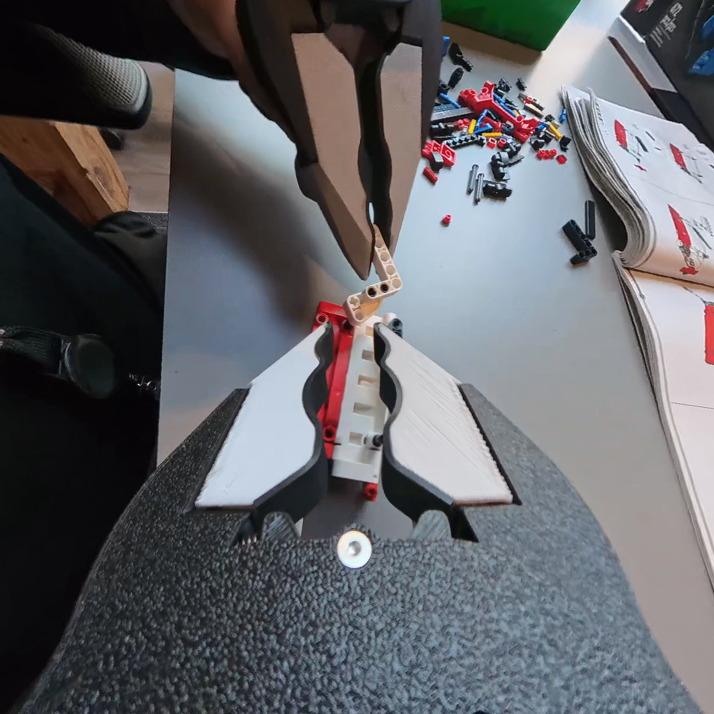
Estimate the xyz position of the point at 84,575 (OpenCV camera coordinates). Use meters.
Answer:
(-0.123, 0.099, 0.135)

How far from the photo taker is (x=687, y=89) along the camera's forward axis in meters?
0.42

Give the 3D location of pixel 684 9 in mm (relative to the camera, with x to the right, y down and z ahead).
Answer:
(466, -494, 426)

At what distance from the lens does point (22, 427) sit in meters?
0.11

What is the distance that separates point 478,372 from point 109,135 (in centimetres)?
137.3

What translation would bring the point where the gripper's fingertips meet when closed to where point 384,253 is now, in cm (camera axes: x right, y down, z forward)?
(1.5, -4.2, 1.0)

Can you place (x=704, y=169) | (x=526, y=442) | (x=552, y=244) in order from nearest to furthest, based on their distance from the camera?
(x=526, y=442), (x=552, y=244), (x=704, y=169)

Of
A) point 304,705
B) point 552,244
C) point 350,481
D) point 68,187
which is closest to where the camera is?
point 304,705

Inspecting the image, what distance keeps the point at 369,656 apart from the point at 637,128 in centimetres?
54.0

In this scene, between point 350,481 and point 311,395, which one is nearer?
point 311,395

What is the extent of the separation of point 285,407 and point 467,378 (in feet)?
0.47

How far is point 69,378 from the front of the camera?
123 mm

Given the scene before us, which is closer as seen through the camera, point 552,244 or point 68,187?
point 552,244

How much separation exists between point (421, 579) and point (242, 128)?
296mm

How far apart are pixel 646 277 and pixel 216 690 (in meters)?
0.36

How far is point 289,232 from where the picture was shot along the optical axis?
206 millimetres

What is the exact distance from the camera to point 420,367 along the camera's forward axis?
0.10m

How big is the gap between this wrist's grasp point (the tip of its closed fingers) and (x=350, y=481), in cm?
7.9

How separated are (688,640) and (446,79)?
0.48 metres

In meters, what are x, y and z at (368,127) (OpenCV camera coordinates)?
(0.006, -0.112, 0.146)

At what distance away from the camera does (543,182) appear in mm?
288

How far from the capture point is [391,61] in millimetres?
131

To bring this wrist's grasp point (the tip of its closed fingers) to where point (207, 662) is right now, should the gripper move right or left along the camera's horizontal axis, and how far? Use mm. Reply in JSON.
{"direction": "left", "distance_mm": 19}

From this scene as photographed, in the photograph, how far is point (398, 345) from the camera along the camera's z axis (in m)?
0.12

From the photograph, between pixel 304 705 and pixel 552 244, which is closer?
pixel 304 705

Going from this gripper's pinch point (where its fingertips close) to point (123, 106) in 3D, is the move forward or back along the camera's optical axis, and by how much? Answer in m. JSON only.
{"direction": "forward", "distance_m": 0.070}

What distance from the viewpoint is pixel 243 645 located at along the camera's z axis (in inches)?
1.62
